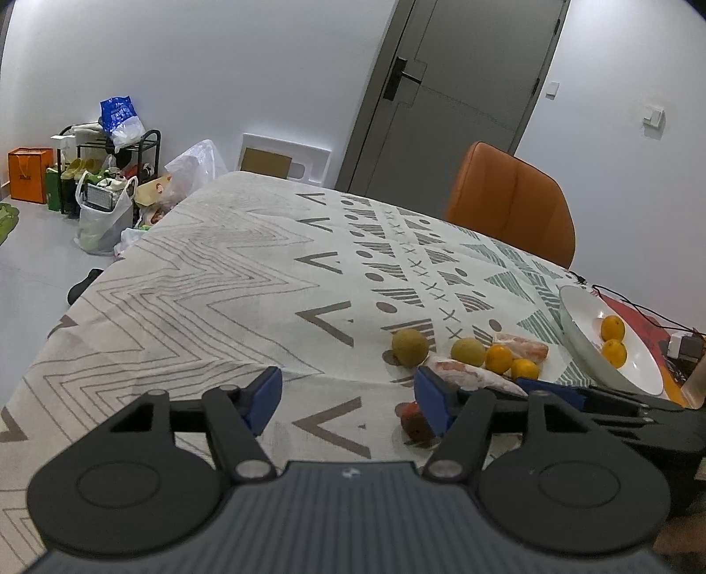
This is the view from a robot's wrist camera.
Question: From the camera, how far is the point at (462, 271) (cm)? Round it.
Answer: Somewhere near 39 cm.

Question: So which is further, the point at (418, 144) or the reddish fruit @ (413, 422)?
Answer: The point at (418, 144) is deeper.

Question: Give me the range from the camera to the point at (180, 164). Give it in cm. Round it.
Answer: I'd estimate 130 cm.

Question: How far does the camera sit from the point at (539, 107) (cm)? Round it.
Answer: Depth: 136 cm.

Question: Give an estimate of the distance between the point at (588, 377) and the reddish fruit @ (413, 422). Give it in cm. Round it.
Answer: Looks like 25 cm.

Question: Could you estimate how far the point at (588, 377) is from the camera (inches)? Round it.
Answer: Roughly 11 in.

